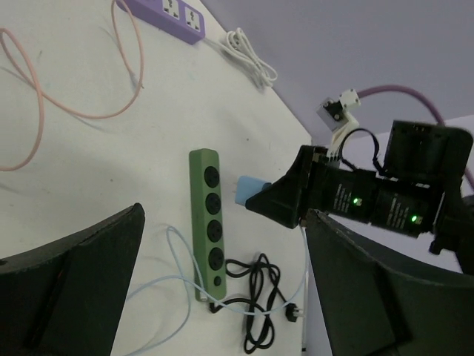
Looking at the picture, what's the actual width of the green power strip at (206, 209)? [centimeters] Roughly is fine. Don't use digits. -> five centimetres
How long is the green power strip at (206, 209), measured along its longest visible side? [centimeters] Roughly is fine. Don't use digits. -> twenty-three centimetres
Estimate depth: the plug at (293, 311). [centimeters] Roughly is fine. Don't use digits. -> sixty-eight centimetres
